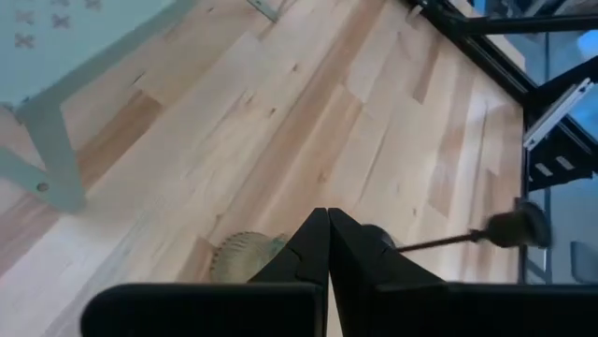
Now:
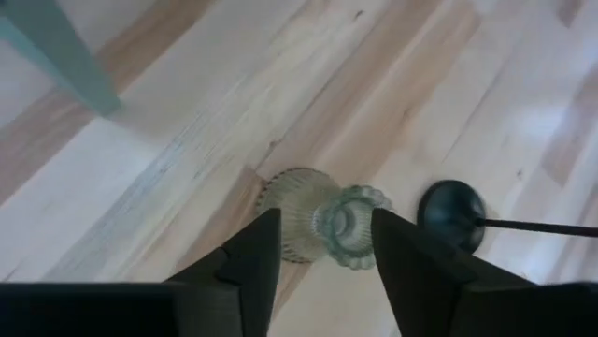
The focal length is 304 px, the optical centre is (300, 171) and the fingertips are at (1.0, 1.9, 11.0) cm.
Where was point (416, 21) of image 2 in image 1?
[316, 112]
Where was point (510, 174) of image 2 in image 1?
[408, 213]
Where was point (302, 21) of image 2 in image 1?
[230, 120]
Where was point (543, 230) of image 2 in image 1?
[438, 244]
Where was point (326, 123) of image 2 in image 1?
[259, 194]
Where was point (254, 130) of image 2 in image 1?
[202, 208]
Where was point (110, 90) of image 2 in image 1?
[80, 191]
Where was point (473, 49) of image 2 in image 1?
[360, 126]
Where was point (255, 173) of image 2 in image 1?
[207, 242]
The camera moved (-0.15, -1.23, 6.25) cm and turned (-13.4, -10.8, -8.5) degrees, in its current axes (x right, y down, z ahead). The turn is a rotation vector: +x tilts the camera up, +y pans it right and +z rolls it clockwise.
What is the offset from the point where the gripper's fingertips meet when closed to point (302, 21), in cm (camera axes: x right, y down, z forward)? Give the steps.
Same point in image 1: (230, 120)
Lens distortion: small, but the parallax is too slight for a reliable depth
Estimated depth: about 23.3 cm
Right of the camera = (x - centre x) * depth / focal length = (302 - 300) * 23.3 / 304 = 0.2 cm
Down from the camera = (y - centre y) * depth / focal length = (21 - 171) * 23.3 / 304 = -11.5 cm
Offset = (right, down, depth) - fingertips = (0.2, -11.5, 23.3) - (1.0, 1.9, 11.0) = (-0.8, -13.4, 12.3) cm
If I closed now, would that point be between the fingertips? no
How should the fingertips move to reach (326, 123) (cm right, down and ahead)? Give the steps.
Same point in image 1: (259, 194)
Lens distortion: small
Without the rotation = (259, 194) rotated by (13.4, 10.8, 8.5) degrees = (319, 121)
Shift in x = 319 - 326 = -7 px, too small to triangulate
Estimated depth: about 23.3 cm
Right of the camera = (x - centre x) * depth / focal length = (326 - 300) * 23.3 / 304 = 2.0 cm
Down from the camera = (y - centre y) * depth / focal length = (123 - 171) * 23.3 / 304 = -3.7 cm
Offset = (right, down, depth) - fingertips = (2.0, -3.7, 23.3) - (1.0, 1.9, 11.0) = (1.0, -5.6, 12.3) cm
If I closed now, would that point be between the fingertips? no
